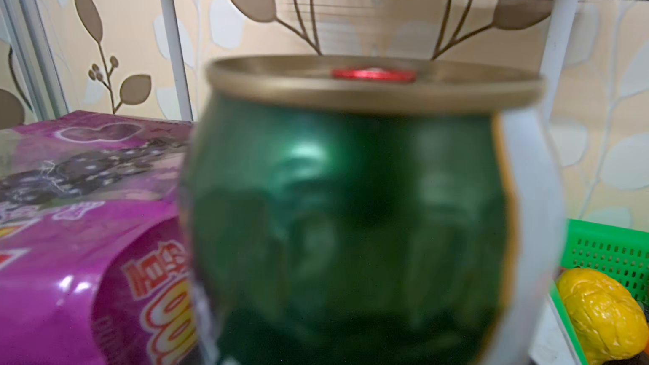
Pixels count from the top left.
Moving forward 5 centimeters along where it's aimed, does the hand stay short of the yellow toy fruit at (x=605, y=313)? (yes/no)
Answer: yes
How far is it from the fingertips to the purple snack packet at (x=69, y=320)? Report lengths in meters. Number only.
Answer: 0.072
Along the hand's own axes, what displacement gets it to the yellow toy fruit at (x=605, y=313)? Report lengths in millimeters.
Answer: right 205, down 129, forward 86
